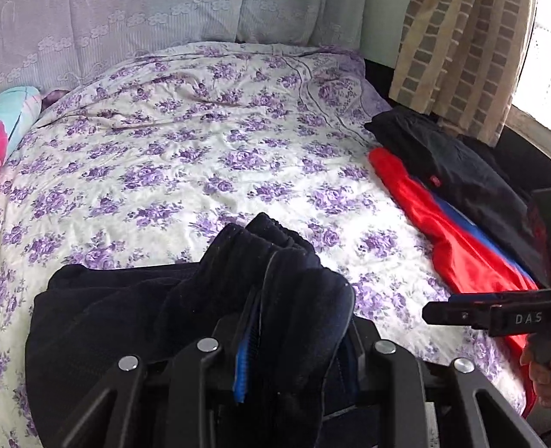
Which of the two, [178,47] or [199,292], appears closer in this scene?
[199,292]

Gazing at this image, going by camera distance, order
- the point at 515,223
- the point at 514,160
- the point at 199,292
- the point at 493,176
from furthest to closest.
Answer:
the point at 514,160
the point at 493,176
the point at 515,223
the point at 199,292

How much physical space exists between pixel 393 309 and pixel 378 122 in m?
0.372

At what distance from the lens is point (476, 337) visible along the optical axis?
0.669ft

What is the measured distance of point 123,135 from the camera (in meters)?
0.465

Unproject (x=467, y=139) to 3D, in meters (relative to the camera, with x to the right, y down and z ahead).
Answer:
(0.534, -0.245, 0.573)

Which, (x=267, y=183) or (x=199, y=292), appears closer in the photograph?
(x=199, y=292)

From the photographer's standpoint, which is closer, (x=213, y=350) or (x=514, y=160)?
(x=213, y=350)

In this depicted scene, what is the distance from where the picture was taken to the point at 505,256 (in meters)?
0.295

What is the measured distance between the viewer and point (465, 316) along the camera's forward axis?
143 mm

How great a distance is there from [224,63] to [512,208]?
2.348 feet

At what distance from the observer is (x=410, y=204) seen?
14.41 inches

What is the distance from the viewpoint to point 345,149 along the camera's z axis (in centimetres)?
50.4

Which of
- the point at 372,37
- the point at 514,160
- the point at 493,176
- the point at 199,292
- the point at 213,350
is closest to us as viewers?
the point at 213,350

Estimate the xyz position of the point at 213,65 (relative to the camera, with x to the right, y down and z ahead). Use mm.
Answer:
(-162, -398, 571)

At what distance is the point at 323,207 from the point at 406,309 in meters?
0.177

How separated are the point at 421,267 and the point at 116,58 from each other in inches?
32.09

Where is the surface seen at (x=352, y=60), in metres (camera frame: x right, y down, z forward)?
(0.241, -0.537, 0.719)

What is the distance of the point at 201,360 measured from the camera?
6.7cm

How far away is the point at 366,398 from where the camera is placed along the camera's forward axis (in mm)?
59

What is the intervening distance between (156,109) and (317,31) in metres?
0.584

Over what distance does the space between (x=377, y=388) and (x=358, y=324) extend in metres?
0.031

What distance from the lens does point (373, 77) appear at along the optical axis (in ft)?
2.469
